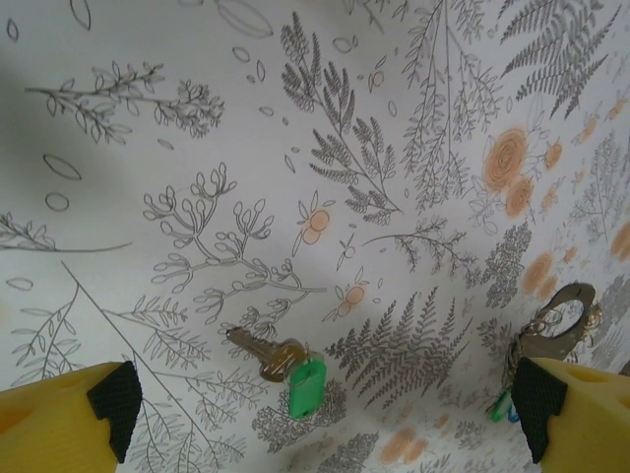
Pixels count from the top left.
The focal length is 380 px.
> Along the horizontal axis, does the gripper sit right of the metal key at <277, 357>?
yes
> In a straight line, is the green key at <307, 378> more than 5.8 centimeters from where the gripper's fingertips are?
yes
> Would the gripper's fingertips pass the metal key at <277, 357> on a forward move of 10 centimeters?
yes
